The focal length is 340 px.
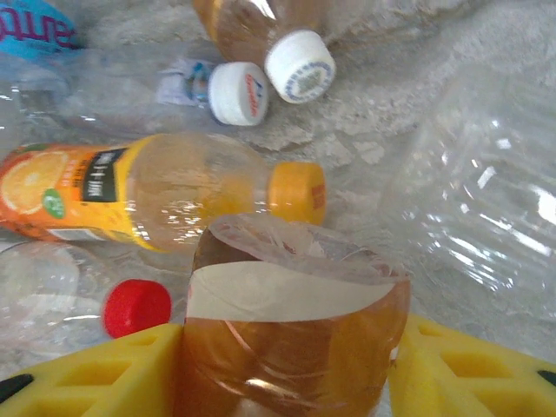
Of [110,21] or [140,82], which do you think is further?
[110,21]

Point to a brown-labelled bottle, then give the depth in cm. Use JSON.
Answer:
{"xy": [295, 347], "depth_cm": 6.2}

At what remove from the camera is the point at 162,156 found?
0.158 meters

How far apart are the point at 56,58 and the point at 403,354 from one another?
0.273 metres

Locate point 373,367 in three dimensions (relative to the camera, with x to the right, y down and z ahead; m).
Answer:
(0.019, 0.032, 0.068)

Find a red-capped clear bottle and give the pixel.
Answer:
[52,304]

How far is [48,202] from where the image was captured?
0.183 metres

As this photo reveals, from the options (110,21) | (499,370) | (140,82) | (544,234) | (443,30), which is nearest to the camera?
(499,370)

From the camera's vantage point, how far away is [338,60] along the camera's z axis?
0.631ft

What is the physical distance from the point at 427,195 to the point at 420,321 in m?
0.088

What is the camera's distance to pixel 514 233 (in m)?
0.144

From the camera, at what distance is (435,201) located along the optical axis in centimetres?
15.9

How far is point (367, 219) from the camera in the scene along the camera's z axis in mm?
170

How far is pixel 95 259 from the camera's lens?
0.641 ft

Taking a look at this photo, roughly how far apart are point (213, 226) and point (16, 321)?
0.182 m

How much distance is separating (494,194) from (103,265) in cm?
20.4

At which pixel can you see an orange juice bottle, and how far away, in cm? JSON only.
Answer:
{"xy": [114, 190], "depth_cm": 15.7}

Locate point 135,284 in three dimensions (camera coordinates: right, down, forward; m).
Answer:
(-0.072, 0.038, 0.170)

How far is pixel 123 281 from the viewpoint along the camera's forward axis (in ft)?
0.571

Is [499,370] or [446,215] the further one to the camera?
[446,215]
